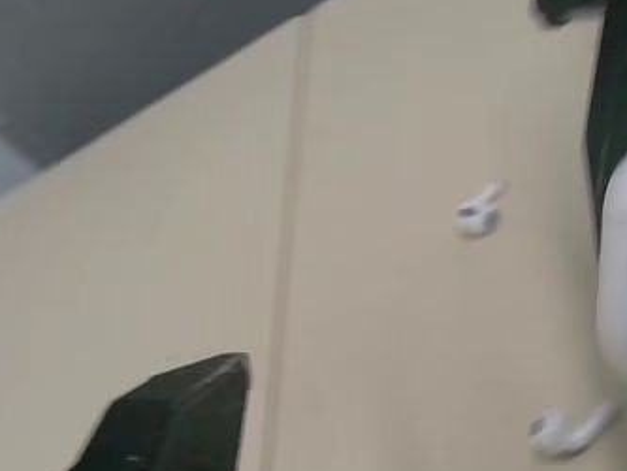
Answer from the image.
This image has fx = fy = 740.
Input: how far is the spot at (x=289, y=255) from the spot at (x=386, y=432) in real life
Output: I'd say 14.2 cm.
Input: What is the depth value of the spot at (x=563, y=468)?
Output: It's about 22.4 cm away.
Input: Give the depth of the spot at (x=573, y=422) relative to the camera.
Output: It's 23.2 cm away.
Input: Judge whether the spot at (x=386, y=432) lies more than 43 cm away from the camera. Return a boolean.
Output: False
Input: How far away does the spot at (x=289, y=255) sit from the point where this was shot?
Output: 39.7 cm from the camera.
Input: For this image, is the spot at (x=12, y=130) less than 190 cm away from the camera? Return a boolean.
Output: True
